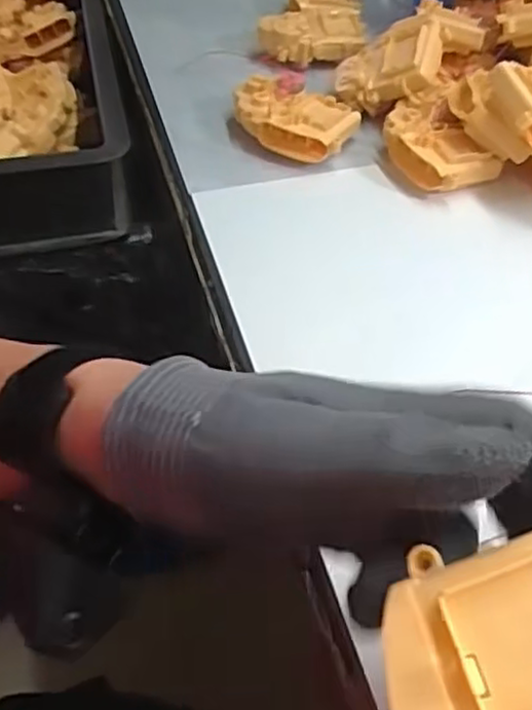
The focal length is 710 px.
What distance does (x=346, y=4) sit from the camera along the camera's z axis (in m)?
0.646

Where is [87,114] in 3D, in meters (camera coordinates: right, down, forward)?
(-0.157, -0.215, 0.638)

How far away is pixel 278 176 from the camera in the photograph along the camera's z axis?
0.516 m

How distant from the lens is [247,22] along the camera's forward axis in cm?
69.1

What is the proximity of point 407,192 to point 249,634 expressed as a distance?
0.635 meters

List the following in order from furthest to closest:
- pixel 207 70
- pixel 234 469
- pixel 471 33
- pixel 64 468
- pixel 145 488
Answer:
pixel 207 70
pixel 471 33
pixel 64 468
pixel 145 488
pixel 234 469

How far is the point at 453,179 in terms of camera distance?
1.561 ft

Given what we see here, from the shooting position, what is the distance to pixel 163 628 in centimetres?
93.3

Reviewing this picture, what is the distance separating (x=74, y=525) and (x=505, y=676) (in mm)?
159

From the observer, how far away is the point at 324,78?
0.589 metres

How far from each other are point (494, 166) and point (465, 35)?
125 mm

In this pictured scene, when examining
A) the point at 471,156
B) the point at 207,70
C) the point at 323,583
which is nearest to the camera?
the point at 323,583

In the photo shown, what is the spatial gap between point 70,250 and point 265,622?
564mm

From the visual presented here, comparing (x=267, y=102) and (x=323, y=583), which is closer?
(x=323, y=583)

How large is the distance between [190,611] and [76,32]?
682 mm

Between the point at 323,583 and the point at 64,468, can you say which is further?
the point at 323,583

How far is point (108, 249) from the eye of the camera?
22.23 inches

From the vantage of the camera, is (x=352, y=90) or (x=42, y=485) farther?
(x=352, y=90)

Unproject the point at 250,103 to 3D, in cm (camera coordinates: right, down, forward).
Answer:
(-1.2, -19.0, 52.7)

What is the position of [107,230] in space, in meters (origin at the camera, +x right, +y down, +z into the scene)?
(-0.119, -0.096, 0.550)

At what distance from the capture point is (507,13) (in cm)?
52.4

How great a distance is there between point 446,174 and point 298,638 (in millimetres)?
631

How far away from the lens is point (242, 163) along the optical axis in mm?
527
